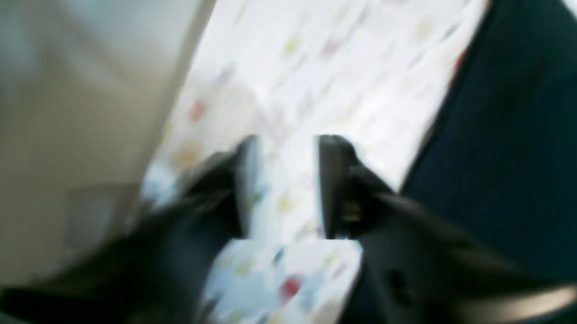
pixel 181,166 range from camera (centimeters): 14.2
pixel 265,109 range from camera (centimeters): 15.3
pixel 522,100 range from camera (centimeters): 17.2
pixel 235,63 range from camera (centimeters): 14.9
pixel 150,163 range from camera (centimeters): 13.7
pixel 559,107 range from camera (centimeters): 17.5
